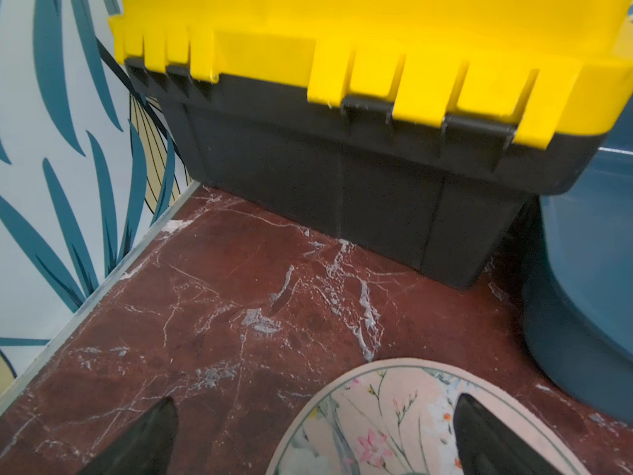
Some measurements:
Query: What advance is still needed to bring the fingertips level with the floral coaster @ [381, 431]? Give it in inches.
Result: 1.5
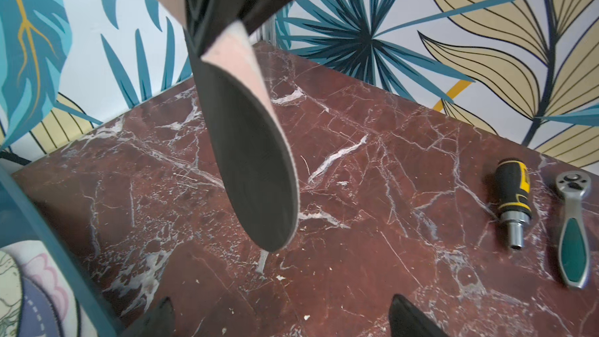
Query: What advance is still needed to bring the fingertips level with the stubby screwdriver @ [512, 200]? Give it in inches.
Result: 5.8
